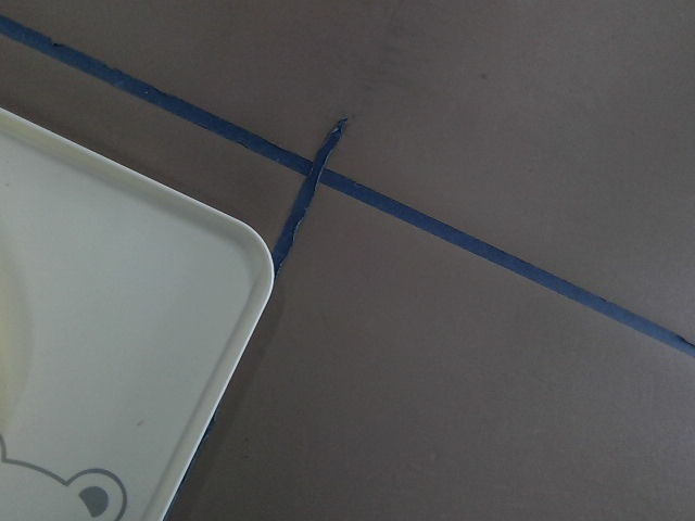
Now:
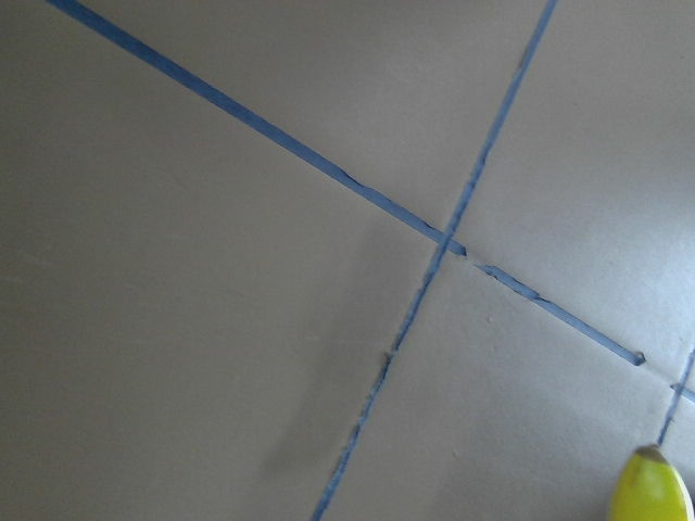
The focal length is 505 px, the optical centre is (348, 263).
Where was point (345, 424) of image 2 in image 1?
out of view
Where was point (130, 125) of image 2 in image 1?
[495, 330]
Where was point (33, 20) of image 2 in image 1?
[413, 250]
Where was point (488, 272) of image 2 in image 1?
out of view
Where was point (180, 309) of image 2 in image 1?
[550, 506]
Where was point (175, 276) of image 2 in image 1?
[543, 472]
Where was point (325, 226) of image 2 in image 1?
[673, 400]
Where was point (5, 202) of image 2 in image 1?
[403, 420]
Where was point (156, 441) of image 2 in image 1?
out of view
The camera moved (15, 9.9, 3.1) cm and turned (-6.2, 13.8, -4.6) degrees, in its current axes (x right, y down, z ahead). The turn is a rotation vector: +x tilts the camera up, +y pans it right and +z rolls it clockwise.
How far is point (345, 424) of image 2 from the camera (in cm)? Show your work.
In image 1: out of view, so can't triangulate
Depth by eye ≈ 40.4 cm
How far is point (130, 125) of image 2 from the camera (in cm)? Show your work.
In image 1: (495, 330)
Lens distortion: small
Corrected for the turn = (495, 330) rotated by (6.2, -13.8, 4.6) degrees = (365, 280)
Disparity in x = 365 - 130 = 235 px
Pixels from centre = 365 - 348 = 17 px
Depth = (focal length * move right - pixels from centre * move ahead) / disparity = (505 * 15 - 17 * 3.1) / 235 = (7575 - 52.7) / 235 = 7522.3 / 235 = 32.0 cm
